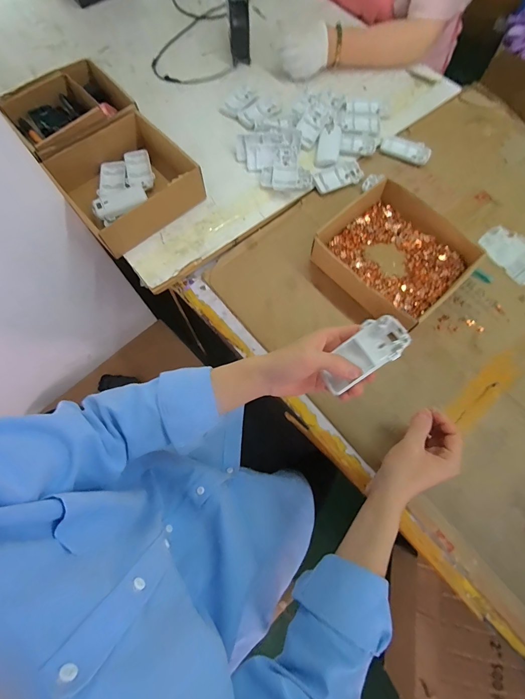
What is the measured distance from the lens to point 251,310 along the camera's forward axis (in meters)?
0.551

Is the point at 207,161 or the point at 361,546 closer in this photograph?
the point at 361,546

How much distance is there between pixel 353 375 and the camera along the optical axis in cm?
33.1

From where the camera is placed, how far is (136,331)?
89.7cm

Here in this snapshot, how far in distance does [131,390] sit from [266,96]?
2.177 ft

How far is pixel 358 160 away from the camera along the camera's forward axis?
2.067 ft

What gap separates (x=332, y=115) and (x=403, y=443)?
2.134 ft

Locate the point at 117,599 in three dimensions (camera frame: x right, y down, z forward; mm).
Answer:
(-116, 200, 258)

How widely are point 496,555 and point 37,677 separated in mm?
503

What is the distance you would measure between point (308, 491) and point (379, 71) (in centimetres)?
88.7

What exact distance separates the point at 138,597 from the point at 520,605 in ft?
1.531

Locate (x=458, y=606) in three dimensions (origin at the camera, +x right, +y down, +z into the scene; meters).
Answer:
(0.464, 0.610, 0.763)

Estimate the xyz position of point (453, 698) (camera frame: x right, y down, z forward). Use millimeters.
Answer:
(426, 777, 717)

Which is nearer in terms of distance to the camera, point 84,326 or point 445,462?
point 445,462

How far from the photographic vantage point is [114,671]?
0.220 metres

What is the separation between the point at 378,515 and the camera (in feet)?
1.289

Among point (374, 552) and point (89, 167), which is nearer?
point (374, 552)

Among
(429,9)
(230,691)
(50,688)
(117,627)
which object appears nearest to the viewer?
(50,688)

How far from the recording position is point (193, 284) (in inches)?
22.44

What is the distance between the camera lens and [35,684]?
18.9cm

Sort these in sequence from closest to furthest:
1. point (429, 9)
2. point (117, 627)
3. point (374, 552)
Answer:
point (117, 627)
point (374, 552)
point (429, 9)

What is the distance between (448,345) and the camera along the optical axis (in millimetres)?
512

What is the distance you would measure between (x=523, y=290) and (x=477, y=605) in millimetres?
474
